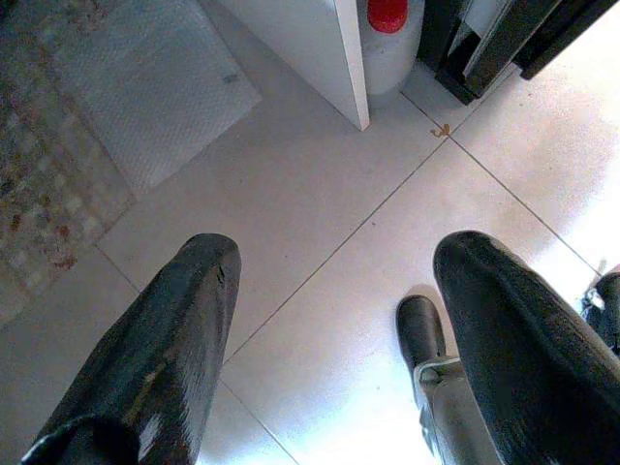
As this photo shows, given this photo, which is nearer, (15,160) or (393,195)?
(393,195)

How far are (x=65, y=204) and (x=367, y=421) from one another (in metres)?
0.692

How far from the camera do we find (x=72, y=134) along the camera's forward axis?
765mm

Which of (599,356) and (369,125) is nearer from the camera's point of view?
(599,356)

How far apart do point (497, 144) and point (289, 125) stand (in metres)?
0.340

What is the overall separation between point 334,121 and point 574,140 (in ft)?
1.231

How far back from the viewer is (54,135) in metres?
0.773

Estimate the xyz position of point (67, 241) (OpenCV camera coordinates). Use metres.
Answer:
(-0.482, 0.018, 0.773)

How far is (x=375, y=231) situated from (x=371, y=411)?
29.5cm

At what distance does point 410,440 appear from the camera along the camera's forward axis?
635 millimetres

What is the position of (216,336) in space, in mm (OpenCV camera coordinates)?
(-20, 22, 83)

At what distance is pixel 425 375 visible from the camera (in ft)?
1.467

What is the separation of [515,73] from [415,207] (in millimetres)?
258

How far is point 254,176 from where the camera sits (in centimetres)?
68.9

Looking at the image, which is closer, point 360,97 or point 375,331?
point 360,97

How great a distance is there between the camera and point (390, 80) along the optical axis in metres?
0.530

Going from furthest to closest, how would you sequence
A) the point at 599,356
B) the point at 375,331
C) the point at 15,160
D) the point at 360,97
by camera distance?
the point at 15,160 → the point at 375,331 → the point at 360,97 → the point at 599,356

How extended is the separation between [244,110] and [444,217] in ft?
1.261

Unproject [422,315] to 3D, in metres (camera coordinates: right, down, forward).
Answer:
(0.172, 0.130, 0.622)

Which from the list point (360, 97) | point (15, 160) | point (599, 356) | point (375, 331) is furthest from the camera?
point (15, 160)

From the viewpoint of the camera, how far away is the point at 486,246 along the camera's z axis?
0.087 m

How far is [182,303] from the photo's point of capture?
6.8 centimetres

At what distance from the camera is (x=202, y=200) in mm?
709
